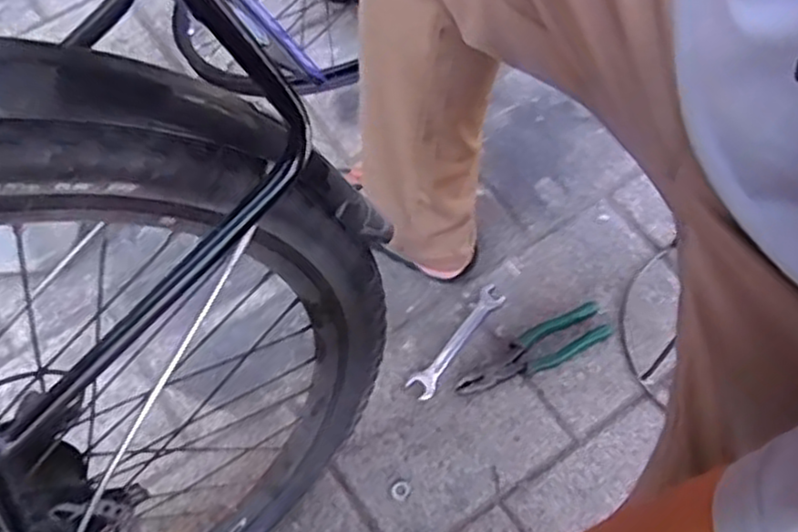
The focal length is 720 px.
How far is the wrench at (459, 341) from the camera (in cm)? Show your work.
Edges: (503, 295), (418, 399)
Actual span across the view: about 16.6 cm
Span in the image = sqrt((503 - 418)^2 + (399 - 295)^2) = 134 px
Distance = focal length * actual span / span in the image = 720 * 16.6 / 134 = 89.2 cm
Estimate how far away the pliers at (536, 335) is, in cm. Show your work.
Edges: (456, 385), (598, 313)
Actual span across the view: about 19.6 cm
Span in the image = sqrt((598 - 456)^2 + (385 - 313)^2) = 159 px
Distance = focal length * actual span / span in the image = 720 * 19.6 / 159 = 88.8 cm
